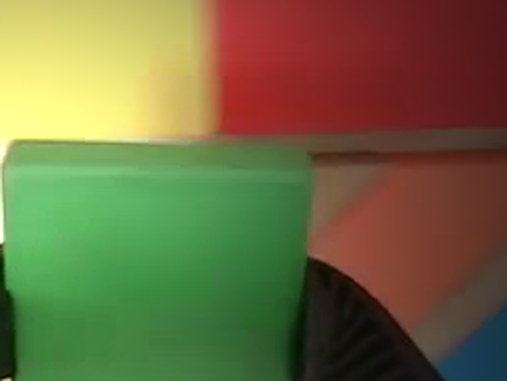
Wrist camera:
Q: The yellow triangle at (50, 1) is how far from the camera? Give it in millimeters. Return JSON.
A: {"estimate_mm": 142}
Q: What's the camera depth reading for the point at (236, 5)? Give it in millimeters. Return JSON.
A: {"estimate_mm": 146}
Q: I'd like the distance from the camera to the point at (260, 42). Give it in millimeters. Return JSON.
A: {"estimate_mm": 149}
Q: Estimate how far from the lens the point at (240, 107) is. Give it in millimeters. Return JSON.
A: {"estimate_mm": 153}
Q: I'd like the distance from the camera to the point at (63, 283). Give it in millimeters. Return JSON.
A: {"estimate_mm": 116}
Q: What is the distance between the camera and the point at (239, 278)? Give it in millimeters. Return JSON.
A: {"estimate_mm": 117}
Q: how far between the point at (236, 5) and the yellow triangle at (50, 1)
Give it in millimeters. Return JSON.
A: {"estimate_mm": 31}
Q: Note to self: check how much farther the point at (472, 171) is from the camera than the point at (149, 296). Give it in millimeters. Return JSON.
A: {"estimate_mm": 47}
